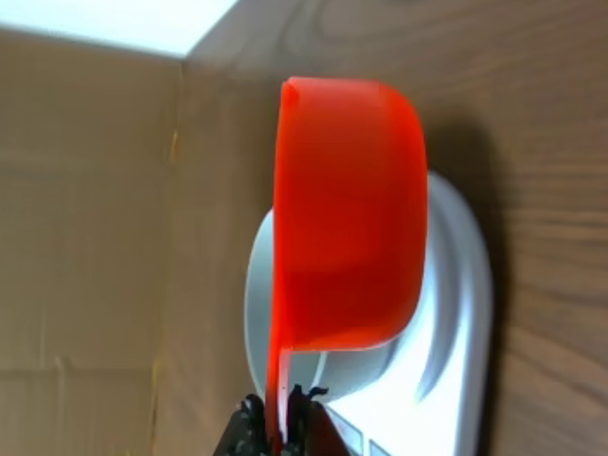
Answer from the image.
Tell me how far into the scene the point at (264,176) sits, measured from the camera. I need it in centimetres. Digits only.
60.0
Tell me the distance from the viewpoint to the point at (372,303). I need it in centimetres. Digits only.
10.4
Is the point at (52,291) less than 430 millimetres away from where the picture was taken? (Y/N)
N
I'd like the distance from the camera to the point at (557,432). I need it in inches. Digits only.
9.6
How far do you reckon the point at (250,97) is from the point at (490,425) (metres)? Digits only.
0.486
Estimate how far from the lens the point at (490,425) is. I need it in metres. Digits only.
0.280
